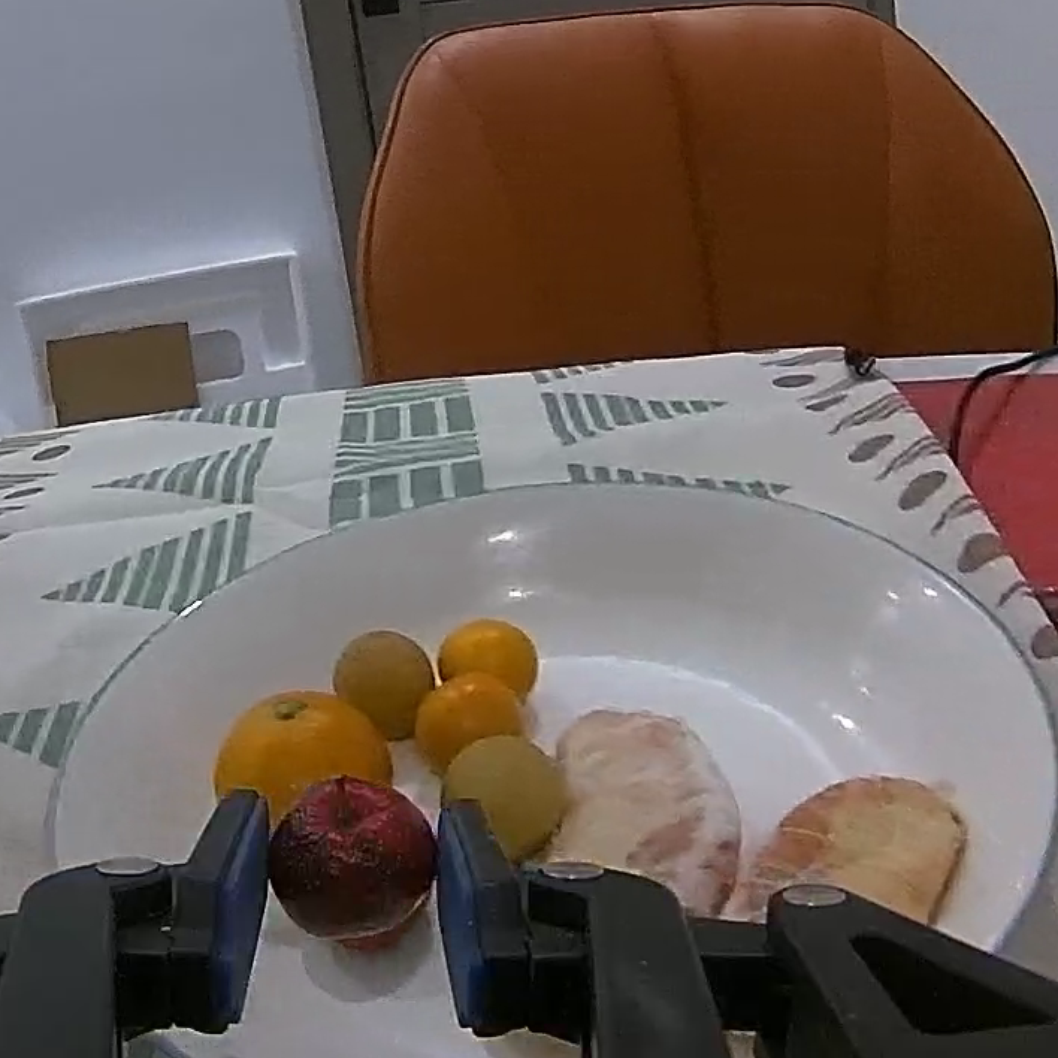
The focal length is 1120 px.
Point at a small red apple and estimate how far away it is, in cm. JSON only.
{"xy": [348, 849], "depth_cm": 12.0}
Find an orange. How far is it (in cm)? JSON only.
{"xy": [292, 741], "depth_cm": 23.0}
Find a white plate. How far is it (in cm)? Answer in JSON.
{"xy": [815, 653], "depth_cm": 25.1}
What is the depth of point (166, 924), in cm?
9.7
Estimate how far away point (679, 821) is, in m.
0.205
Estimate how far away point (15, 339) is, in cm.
178.6
